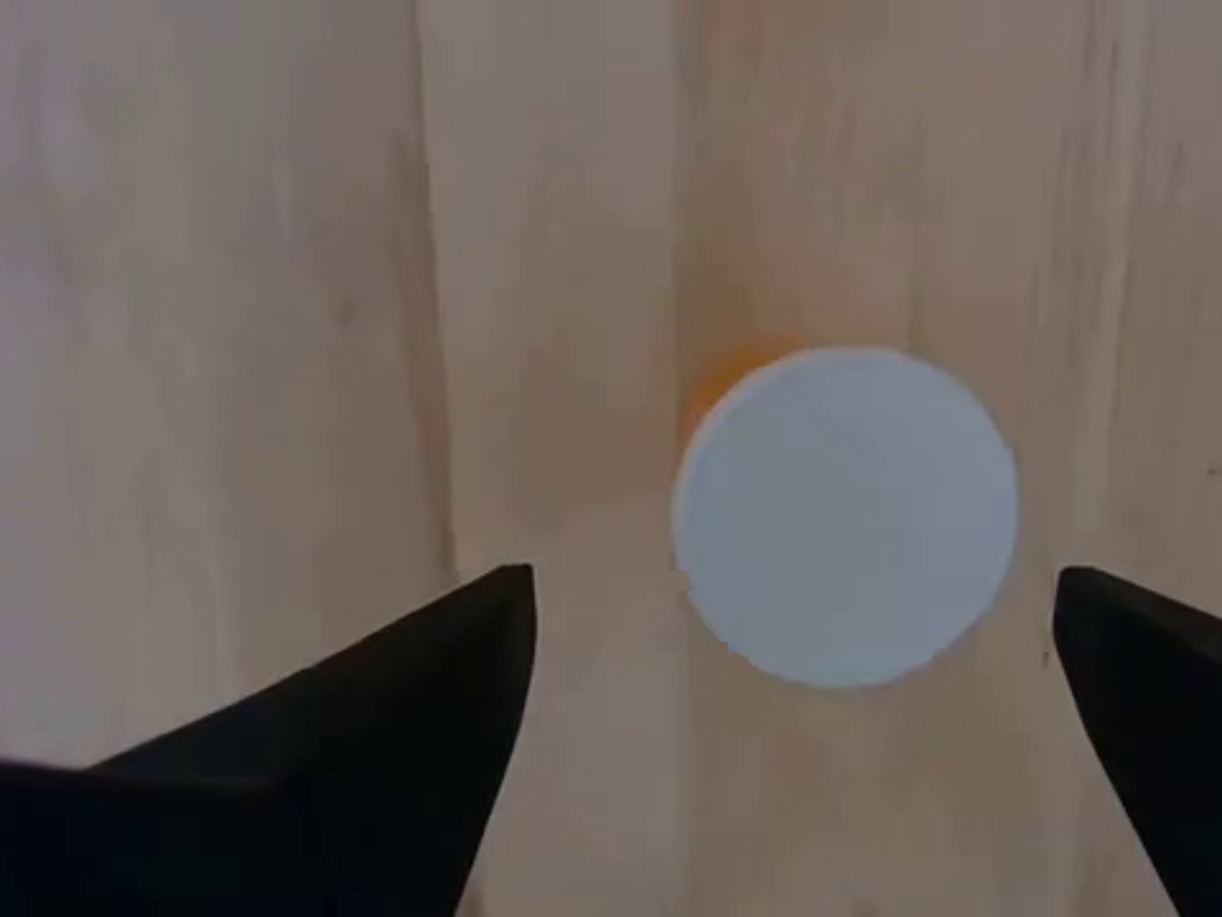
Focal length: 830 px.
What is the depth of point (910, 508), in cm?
11.1
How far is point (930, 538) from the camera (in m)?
0.11
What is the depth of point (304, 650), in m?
0.17
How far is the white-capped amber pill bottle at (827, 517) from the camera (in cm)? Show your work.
Real size ≈ 4.8 cm
Opposite edges: (670, 517), (1017, 517)
Apparent size = 1017 − 670 = 347 px
Distance from the camera = focal length × real size ÷ apparent size = 830 × 4.8 ÷ 347 = 11.5 cm
